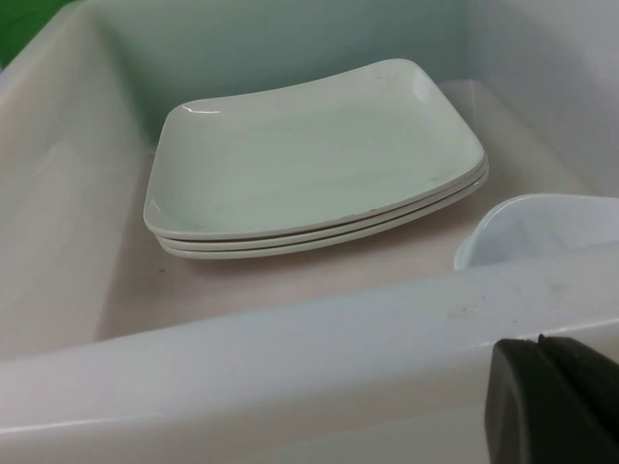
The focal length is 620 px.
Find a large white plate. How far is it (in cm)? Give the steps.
Pixel: (297, 159)
Endpoints: (148, 188), (463, 121)
Size in pixels = √((463 − 148)² + (188 − 121)²) = 322 px
True size ≈ 23.2 cm
Depth = focal length × true size ÷ size in pixels = 620 × 23.2 ÷ 322 = 44.7 cm
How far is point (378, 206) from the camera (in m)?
0.38
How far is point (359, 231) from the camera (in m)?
0.39
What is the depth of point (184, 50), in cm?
57.3
